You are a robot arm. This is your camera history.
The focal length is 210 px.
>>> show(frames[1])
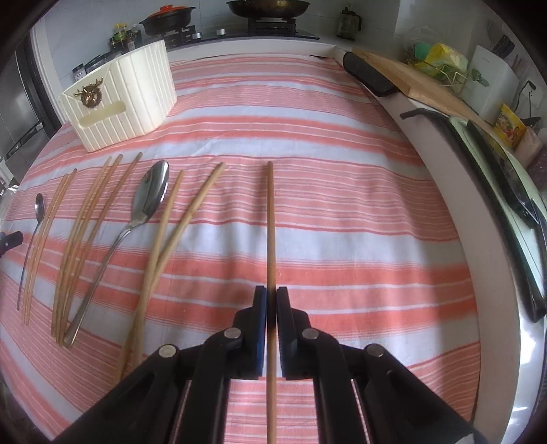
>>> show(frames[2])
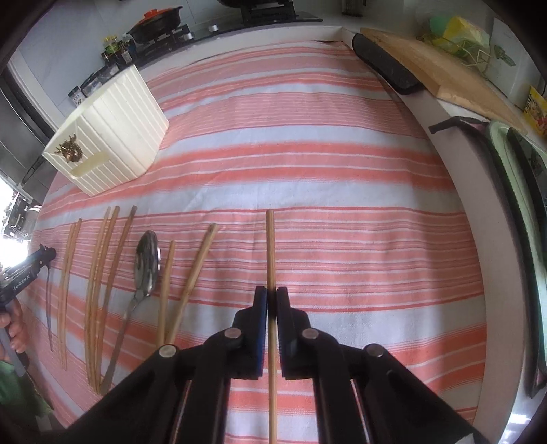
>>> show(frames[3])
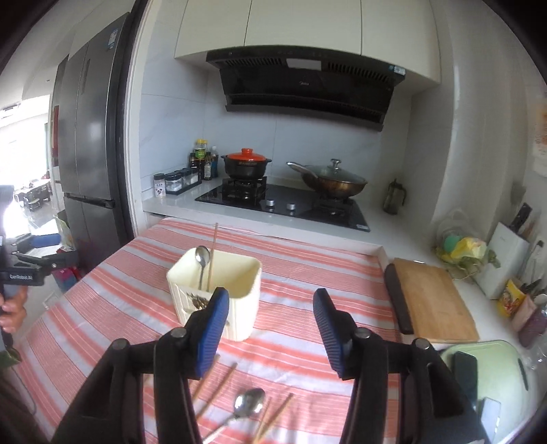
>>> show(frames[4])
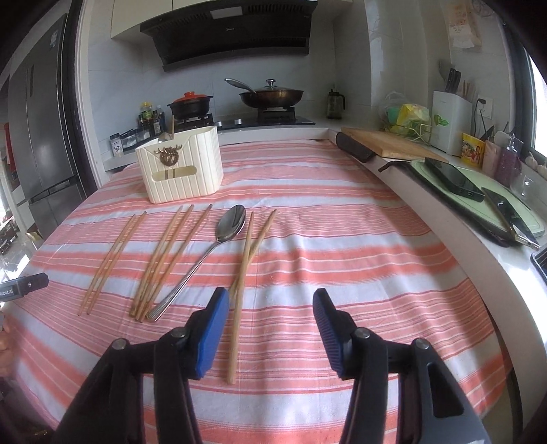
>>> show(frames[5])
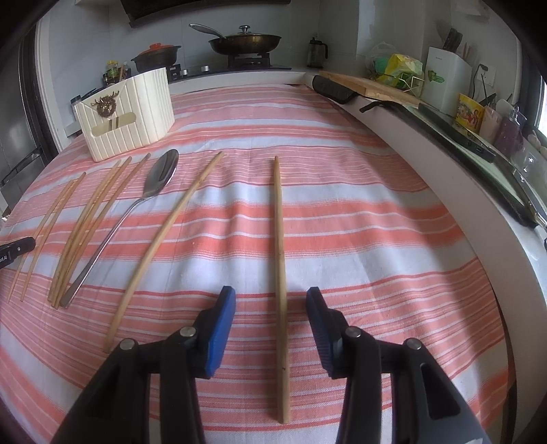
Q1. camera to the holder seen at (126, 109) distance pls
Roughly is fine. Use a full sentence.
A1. The distance between the camera and the holder seen at (126, 109) comes out to 9 inches.

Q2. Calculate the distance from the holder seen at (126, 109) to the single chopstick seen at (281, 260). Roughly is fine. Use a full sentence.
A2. The straight-line distance between the holder seen at (126, 109) and the single chopstick seen at (281, 260) is 13 inches.

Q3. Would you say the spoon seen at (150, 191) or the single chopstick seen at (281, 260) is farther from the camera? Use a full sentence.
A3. Between the spoon seen at (150, 191) and the single chopstick seen at (281, 260), the greater distance from the camera belongs to the spoon.

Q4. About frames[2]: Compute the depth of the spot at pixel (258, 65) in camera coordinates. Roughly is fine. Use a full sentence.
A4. The distance between the camera and the spot at pixel (258, 65) comes out to 12 inches.

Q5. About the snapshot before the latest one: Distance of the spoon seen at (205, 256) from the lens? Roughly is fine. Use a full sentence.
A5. Seen from the camera, the spoon seen at (205, 256) lies at a depth of 10 inches.

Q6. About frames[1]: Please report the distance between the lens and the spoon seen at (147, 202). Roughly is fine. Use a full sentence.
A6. The distance from the camera to the spoon seen at (147, 202) is 6 inches.

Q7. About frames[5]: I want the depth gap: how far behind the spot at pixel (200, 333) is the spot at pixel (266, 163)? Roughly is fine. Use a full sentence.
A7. Relative to the camera, the spot at pixel (266, 163) is deeper than the spot at pixel (200, 333) by 6 inches.

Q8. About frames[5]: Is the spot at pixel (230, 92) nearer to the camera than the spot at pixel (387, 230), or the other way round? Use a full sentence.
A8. From the camera's viewpoint, the closer of the spot at pixel (387, 230) and the spot at pixel (230, 92) is the spot at pixel (387, 230).

